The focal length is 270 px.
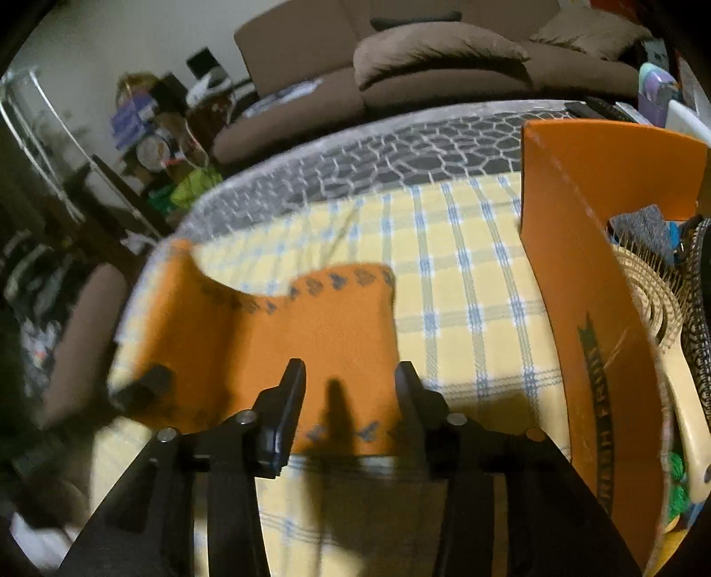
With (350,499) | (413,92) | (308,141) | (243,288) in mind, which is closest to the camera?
(350,499)

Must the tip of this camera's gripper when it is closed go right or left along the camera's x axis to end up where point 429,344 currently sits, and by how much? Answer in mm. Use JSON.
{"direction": "right", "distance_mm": 49}

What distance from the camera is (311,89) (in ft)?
2.424

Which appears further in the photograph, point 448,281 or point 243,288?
point 243,288

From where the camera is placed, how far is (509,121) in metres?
0.269

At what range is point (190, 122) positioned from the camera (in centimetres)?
79.5

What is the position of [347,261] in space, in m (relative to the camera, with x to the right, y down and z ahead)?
(-0.001, -0.028, 0.225)

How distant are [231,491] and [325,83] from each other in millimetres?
1057

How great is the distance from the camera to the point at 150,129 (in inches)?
39.96

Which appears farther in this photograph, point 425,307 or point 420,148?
point 420,148

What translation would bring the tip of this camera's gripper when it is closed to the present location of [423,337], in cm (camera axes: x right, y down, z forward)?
(4.6, -1.0, 3.7)

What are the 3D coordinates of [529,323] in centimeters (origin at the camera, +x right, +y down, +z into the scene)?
(11.1, 1.7, 14.3)

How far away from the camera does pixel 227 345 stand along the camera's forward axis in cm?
19.6

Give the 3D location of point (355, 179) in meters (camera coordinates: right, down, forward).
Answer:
(0.008, -0.134, 0.296)

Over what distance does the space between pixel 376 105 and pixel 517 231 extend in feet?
2.418

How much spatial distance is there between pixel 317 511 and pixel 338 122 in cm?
92.1

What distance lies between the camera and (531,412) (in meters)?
0.116

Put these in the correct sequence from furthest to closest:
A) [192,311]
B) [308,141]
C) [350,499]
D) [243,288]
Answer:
[308,141] → [243,288] → [192,311] → [350,499]

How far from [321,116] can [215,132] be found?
0.473m

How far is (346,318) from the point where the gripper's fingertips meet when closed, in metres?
0.048

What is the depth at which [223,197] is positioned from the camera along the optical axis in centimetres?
42.6

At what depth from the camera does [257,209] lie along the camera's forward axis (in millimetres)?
345

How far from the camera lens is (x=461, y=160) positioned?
0.828 ft

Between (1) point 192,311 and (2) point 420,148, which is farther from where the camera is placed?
(2) point 420,148

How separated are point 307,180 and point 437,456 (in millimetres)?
344

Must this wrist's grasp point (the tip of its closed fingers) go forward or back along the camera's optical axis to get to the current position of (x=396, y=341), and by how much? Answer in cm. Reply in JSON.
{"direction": "forward", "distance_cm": 4.2}

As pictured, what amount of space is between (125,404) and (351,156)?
359 millimetres
